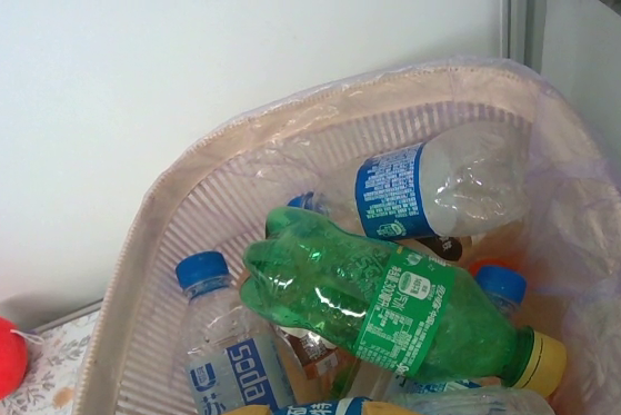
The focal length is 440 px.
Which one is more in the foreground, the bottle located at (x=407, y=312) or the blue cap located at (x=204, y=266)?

The bottle.

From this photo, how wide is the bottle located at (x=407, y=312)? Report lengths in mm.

56 mm.

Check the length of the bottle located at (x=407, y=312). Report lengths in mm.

160 mm.

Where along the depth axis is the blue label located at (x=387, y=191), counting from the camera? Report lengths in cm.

25.1 cm.

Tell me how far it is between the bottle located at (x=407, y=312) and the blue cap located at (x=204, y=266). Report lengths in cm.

13.8 cm.

